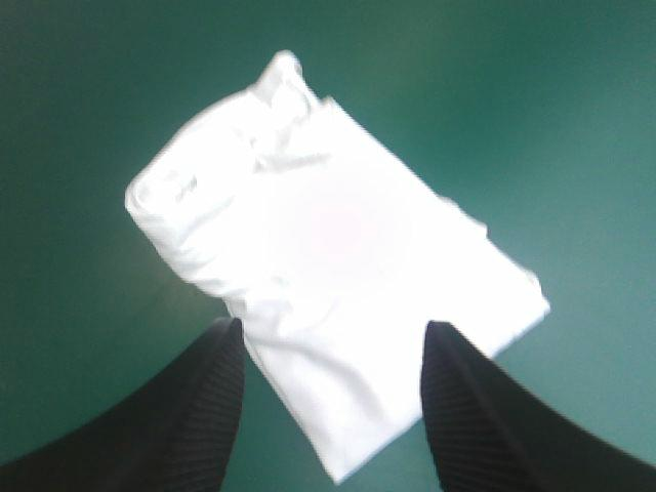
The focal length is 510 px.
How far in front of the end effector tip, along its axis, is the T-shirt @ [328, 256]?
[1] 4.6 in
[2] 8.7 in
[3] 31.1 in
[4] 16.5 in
[2]
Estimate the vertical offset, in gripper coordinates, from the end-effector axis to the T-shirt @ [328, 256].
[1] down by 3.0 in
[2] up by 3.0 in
[1]
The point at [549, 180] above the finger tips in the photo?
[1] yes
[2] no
[1]
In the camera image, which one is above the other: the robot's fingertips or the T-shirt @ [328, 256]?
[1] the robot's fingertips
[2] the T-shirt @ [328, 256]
[2]
